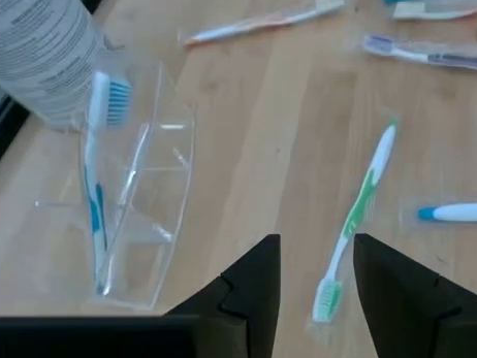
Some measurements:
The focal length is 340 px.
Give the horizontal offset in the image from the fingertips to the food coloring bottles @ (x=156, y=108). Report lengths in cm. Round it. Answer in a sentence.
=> I can't see the food coloring bottles here.
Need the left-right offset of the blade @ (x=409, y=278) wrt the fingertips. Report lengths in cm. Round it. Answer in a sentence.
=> The camera can't see the blade from here.
My fingers vs the green toothbrush @ (x=356, y=219): how far apart, left to right in cm? Round it. Answer in a sentence.
=> Lining my fingers up with the green toothbrush @ (x=356, y=219) takes a sideways move of 5 centimeters to the right.
